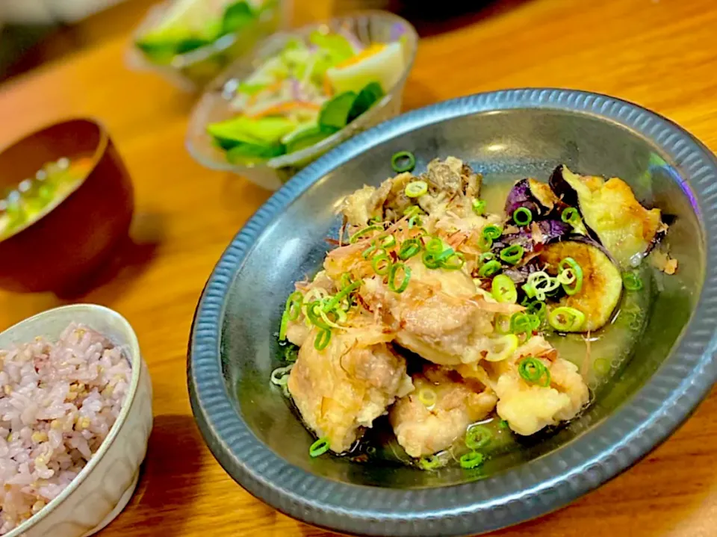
How long is the glass salad bowl at x=323, y=112, as best you can tell? No need to be exact. Reply in plain English. Answer: The overall length of the glass salad bowl at x=323, y=112 works out to 129 mm.
Give the depth of the eggplant slice at x=611, y=214 relative to the camera. No need to be exact. Reply in plain English. Answer: The eggplant slice at x=611, y=214 has a depth from the camera of 415 mm.
Seen from the camera, which is farther off, the battered chicken chunk at x=436, y=314 or the glass salad bowl at x=323, y=112? Reply in plain English. Answer: Comparing the battered chicken chunk at x=436, y=314 with the glass salad bowl at x=323, y=112, the object at greater depth is the glass salad bowl.
What is the true 3D distance from the eggplant slice at x=611, y=214 to the glass salad bowl at x=323, y=112? No need to be exact. Reply in plain English. Answer: The eggplant slice at x=611, y=214 and the glass salad bowl at x=323, y=112 are 163 mm apart.
